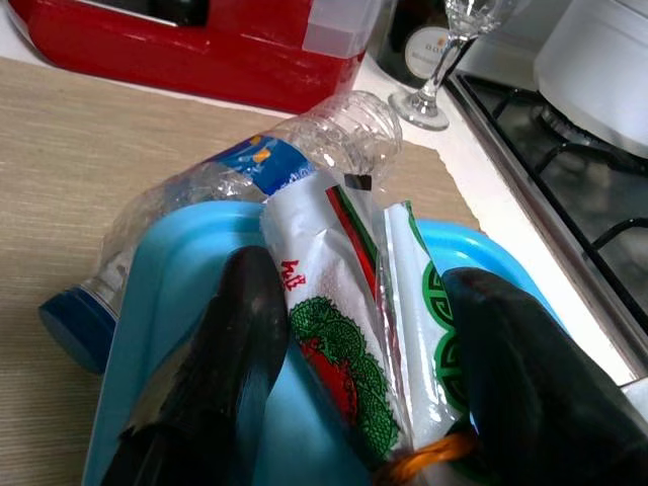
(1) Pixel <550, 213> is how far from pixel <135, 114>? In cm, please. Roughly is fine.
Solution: 32 cm
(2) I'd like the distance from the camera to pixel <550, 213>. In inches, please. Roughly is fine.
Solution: 13 in
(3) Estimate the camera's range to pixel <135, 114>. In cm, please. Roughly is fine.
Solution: 26 cm
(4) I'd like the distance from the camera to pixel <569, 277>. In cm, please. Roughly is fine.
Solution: 31 cm
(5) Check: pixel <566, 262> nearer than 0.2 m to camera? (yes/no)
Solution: no
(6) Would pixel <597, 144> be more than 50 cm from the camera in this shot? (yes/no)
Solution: no
